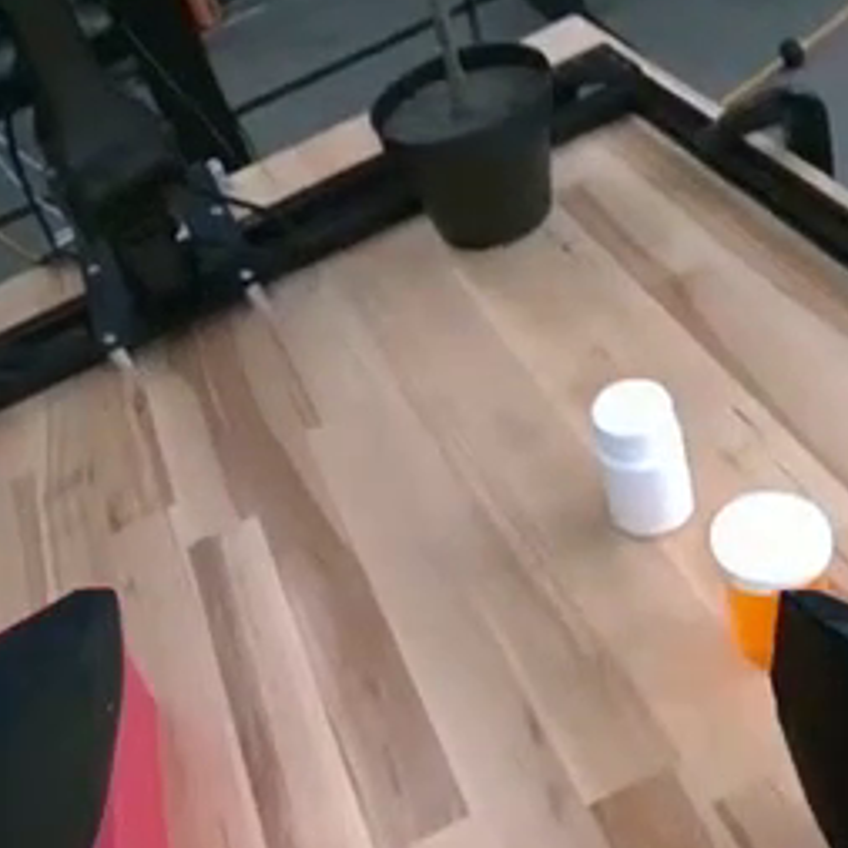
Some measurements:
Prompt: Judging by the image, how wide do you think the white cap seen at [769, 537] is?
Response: 4.4 centimetres

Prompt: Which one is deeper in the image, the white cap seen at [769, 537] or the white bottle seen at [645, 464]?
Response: The white bottle

